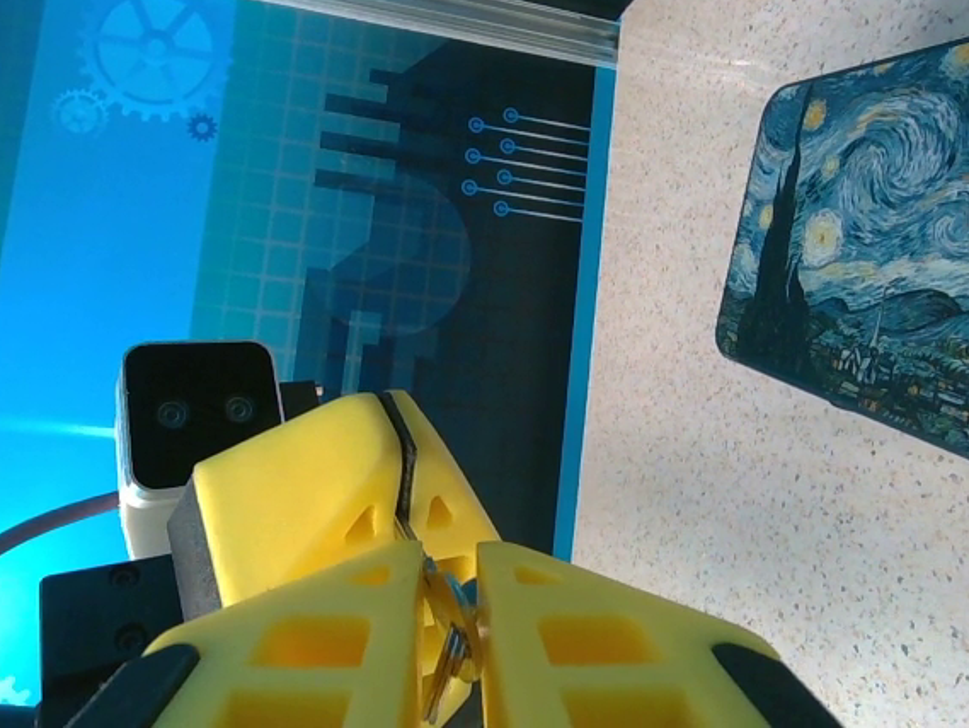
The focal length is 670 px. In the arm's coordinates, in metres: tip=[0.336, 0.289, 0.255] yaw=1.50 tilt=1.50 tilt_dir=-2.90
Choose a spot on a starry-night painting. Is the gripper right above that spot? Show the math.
Starry-night painting: at (864, 251)
Going straight down, the gripper lands: right of the image
Error right in the image ≈ -0.028 m
Error up in the image ≈ 0.151 m
Image right, in the arm's axes = (cos(yaw), sin(yaw)) = (cos(1.50), sin(1.50)) = (0.071, 0.997)
Image up, in the arm's axes = (-sin(yaw), cos(yaw)) = (-0.997, 0.071)
Move = error right × image right + error up × image up = -0.028 × (0.071, 0.997) + 0.151 × (-0.997, 0.071) = (-0.153, -0.017) m
New position = tip + move = (0.336, 0.289) + (-0.153, -0.017) = (0.183, 0.272) m
Length of the move = √((-0.153)² + (-0.017)²) = 0.154 m
Lined up (within 0.02 m)? 0.154 ≥ 0.02, so no
